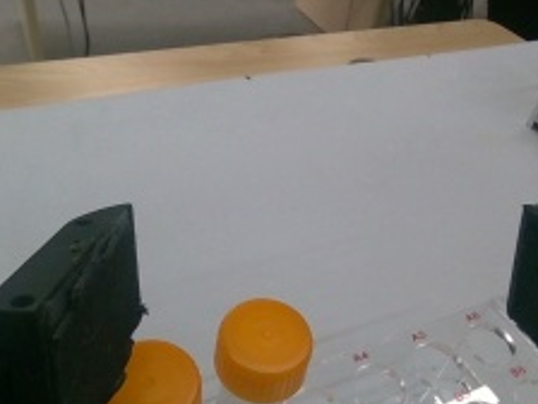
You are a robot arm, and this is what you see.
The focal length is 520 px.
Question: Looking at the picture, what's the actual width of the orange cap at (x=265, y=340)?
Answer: 1.9 cm

